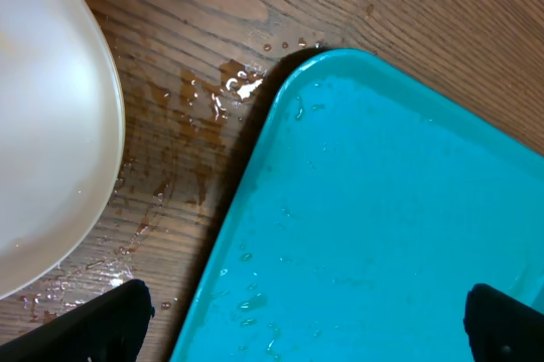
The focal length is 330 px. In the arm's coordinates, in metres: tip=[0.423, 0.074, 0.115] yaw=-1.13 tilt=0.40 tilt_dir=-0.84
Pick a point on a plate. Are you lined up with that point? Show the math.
Plate: pixel (35, 151)
Where the gripper would land: (231, 172)
Error right in the image ≈ -0.095 m
Error up in the image ≈ 0.024 m
Image right, in the arm's axes = (cos(yaw), sin(yaw)) = (cos(-1.13), sin(-1.13)) = (0.427, -0.904)
Image up, in the arm's axes = (-sin(yaw), cos(yaw)) = (0.904, 0.427)
Move = error right × image right + error up × image up = -0.095 × (0.427, -0.904) + 0.024 × (0.904, 0.427) = (-0.019, 0.096) m
New position = tip + move = (0.423, 0.074) + (-0.019, 0.096) = (0.404, 0.170) m
Length of the move = √((-0.019)² + 0.096²) = 0.098 m
Lined up (within 0.02 m)? 0.098 ≥ 0.02, so no
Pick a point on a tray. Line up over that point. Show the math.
Tray: pixel (387, 221)
Where the gripper would land: (231, 172)
Error right in the image ≈ 0.120 m
Error up in the image ≈ -0.055 m
Image right, in the arm's axes = (cos(yaw), sin(yaw)) = (cos(-1.13), sin(-1.13)) = (0.427, -0.904)
Image up, in the arm's axes = (-sin(yaw), cos(yaw)) = (0.904, 0.427)
Move = error right × image right + error up × image up = 0.120 × (0.427, -0.904) + (-0.055) × (0.904, 0.427) = (0.002, -0.132) m
New position = tip + move = (0.423, 0.074) + (0.002, -0.132) = (0.425, -0.058) m
Length of the move = √(0.002² + (-0.132)²) = 0.132 m
Lined up already (within 0.02 m)? 0.132 ≥ 0.02, so no
